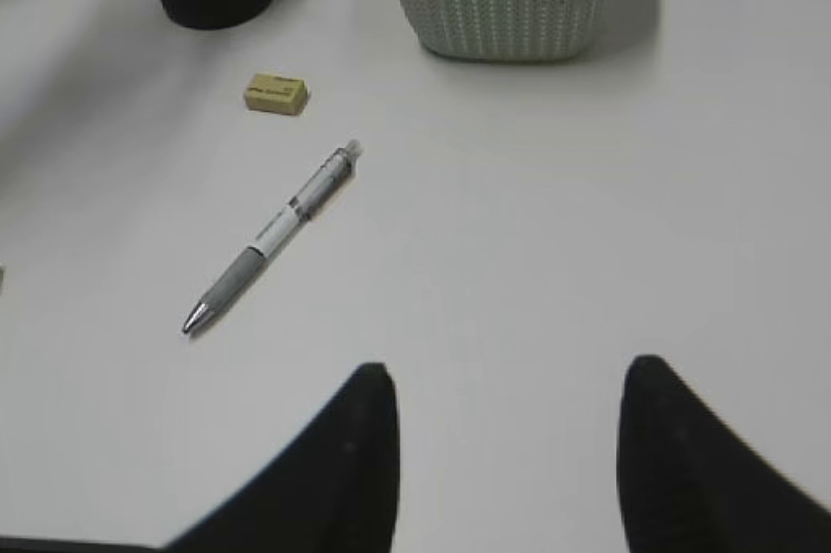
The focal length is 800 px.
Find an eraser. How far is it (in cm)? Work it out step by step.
Pixel: (267, 95)
Edge pixels: (246, 90), (306, 99)
Apparent size = √((306 - 246)² + (99 - 90)²) = 61 px
Physical size ≈ 3.6 cm
Distance from the camera = focal length · physical size / apparent size = 800 · 3.6 / 61 = 47.2 cm
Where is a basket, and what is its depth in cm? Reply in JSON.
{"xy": [470, 10], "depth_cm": 48.1}
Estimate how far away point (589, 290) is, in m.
0.408
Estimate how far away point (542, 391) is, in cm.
37.3
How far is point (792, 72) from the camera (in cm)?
50.7
